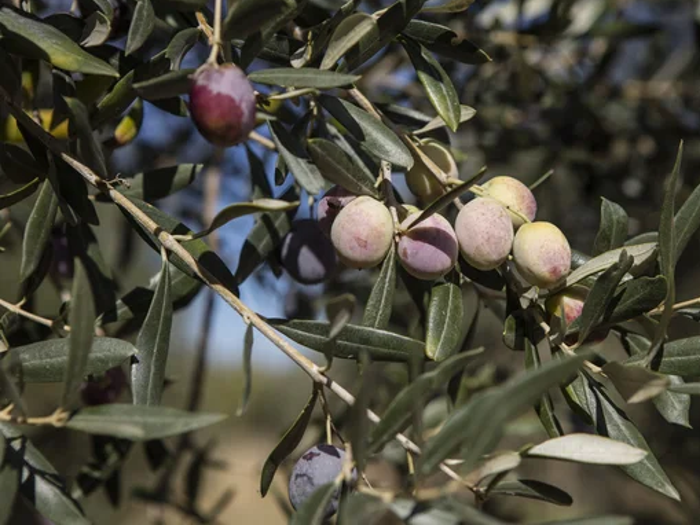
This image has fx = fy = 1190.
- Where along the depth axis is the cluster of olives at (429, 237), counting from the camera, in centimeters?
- Approximately 35.0 centimetres
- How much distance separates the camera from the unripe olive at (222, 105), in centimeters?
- Approximately 31.6 centimetres
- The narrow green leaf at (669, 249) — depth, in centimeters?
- Approximately 34.3 centimetres
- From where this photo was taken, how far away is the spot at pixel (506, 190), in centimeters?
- Approximately 37.2 centimetres
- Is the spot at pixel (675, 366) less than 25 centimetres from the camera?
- No
